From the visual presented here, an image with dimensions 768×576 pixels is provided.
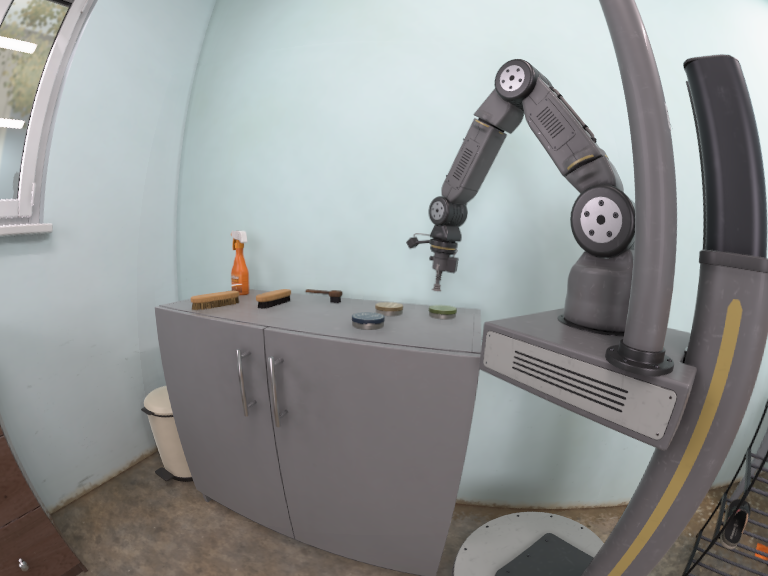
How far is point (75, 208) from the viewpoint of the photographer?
0.740m

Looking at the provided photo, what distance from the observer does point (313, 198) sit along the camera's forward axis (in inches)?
40.58

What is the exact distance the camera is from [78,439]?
0.721m

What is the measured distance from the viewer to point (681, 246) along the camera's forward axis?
688 millimetres

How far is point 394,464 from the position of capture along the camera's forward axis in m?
0.597

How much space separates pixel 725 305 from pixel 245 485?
114.0 cm

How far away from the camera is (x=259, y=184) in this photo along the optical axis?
108.9 centimetres

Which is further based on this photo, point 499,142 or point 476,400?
point 476,400

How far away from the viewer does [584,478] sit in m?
0.867

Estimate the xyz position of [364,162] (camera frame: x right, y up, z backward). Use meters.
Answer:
(-0.063, 0.406, -0.963)

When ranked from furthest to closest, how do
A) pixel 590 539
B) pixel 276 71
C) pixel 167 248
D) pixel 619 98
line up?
pixel 167 248, pixel 276 71, pixel 619 98, pixel 590 539

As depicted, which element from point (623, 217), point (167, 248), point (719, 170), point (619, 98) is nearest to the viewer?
point (719, 170)

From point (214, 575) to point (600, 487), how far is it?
1403 millimetres

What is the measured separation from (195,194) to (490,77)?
127.5cm

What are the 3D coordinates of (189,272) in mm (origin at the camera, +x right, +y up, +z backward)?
(-898, 72, -1262)

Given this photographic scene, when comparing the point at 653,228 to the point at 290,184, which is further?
the point at 290,184

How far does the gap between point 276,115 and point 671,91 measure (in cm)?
147.1

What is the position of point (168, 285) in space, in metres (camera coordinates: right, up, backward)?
(-1.017, 0.012, -1.247)

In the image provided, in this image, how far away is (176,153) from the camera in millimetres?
1181

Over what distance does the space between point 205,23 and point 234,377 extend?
179.5 centimetres

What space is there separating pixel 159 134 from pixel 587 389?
5.524 ft

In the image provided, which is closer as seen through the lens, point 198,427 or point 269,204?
point 198,427

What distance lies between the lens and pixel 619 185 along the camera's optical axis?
1.295ft
